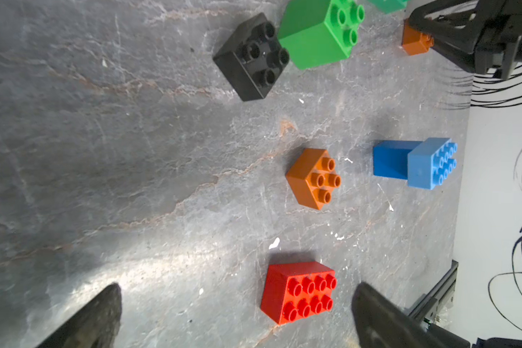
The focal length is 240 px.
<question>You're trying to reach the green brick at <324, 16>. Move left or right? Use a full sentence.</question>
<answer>To line up with the green brick at <324, 16>, the gripper must shift right.</answer>
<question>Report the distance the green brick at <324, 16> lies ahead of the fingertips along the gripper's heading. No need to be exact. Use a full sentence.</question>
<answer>The forward distance from the fingertips along the tool axis to the green brick at <324, 16> is 9 centimeters.</answer>
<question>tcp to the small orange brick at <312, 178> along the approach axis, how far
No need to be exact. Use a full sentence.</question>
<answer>Along the gripper's pointing direction, the small orange brick at <312, 178> lies ahead of the fingertips by 8 centimeters.</answer>
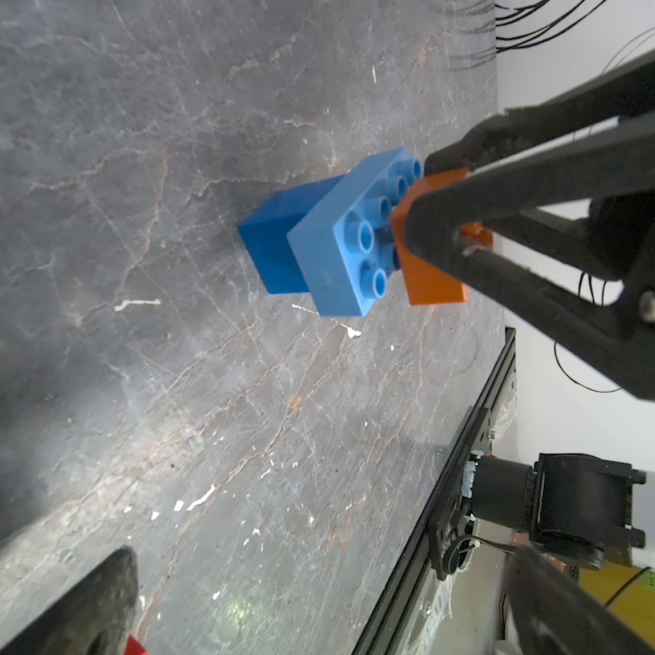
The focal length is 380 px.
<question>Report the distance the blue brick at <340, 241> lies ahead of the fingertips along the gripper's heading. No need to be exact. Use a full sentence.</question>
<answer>The forward distance from the fingertips along the tool axis to the blue brick at <340, 241> is 6 centimeters.</answer>
